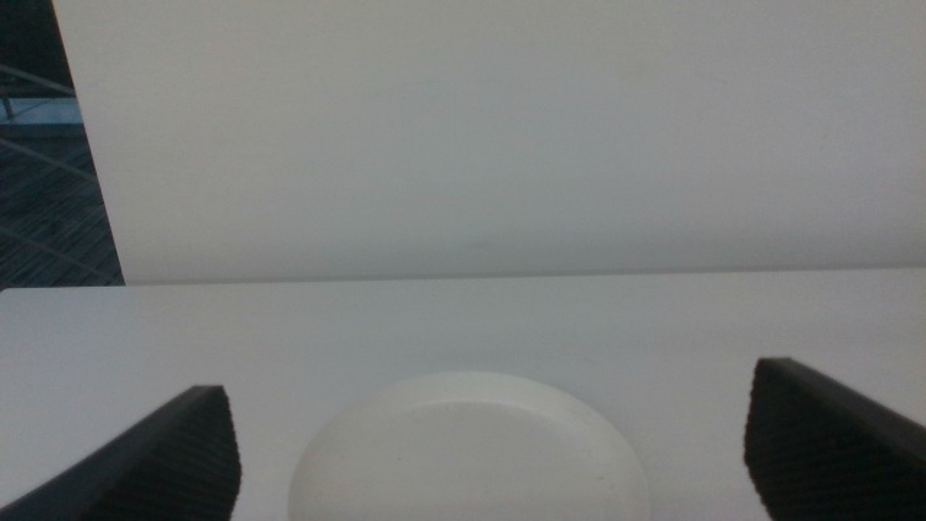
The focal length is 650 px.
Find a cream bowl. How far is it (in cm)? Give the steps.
Position in the image: (470, 449)
Endpoints: (308, 446), (630, 446)
Apparent span = 630 - 308 = 322 px
Real span ≈ 19.2 cm
Depth = focal length · real span / apparent span = 650 · 19.2 / 322 = 38.8 cm
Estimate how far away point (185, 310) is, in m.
0.558
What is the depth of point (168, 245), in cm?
62.8
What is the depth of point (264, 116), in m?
0.579
